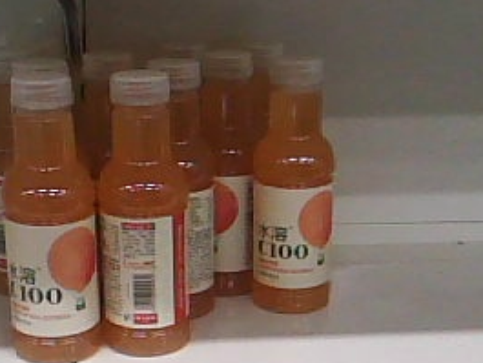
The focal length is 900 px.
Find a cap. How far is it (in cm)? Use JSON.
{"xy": [139, 88], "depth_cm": 59.6}
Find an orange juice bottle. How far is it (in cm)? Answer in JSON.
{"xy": [292, 157], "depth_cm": 68.7}
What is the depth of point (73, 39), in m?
0.78
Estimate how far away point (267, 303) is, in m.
0.73
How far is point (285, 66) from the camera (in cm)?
67.4
